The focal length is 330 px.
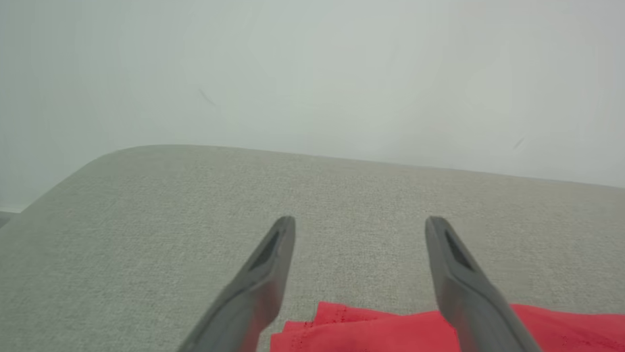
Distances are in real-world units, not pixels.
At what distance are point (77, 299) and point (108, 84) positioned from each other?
463 mm

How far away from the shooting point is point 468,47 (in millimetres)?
506

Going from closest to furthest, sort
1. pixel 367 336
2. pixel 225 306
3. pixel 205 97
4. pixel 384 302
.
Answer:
pixel 225 306 < pixel 367 336 < pixel 384 302 < pixel 205 97

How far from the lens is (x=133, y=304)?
22.7cm

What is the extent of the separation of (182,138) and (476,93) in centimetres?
52.1

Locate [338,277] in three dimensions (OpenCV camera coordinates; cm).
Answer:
(2.0, 7.6, 24.5)

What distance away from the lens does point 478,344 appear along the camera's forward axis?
6.2 centimetres

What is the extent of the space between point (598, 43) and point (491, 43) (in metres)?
0.18

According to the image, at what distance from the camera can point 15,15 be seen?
55.0 cm

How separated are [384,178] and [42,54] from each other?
0.58 m

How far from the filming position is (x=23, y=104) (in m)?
0.62

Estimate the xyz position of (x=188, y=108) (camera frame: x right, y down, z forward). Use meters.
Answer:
(-0.210, -0.114, 0.598)

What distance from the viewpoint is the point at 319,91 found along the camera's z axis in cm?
56.2

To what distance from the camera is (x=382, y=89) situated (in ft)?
1.80

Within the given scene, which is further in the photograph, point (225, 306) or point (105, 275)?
point (105, 275)

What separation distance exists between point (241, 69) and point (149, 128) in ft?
0.67

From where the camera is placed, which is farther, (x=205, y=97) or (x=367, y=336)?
(x=205, y=97)

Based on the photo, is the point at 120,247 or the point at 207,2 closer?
the point at 120,247

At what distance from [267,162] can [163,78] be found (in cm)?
28.8

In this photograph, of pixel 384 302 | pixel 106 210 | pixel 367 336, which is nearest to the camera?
pixel 367 336

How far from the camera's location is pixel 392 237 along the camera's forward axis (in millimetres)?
285

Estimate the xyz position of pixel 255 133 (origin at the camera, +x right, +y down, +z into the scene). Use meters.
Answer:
(-0.099, -0.075, 0.608)

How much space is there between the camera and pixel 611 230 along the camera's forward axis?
31.4cm
